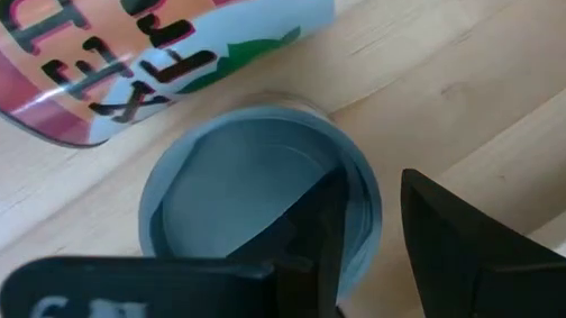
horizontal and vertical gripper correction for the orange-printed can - 54 mm to the left and 52 mm up.
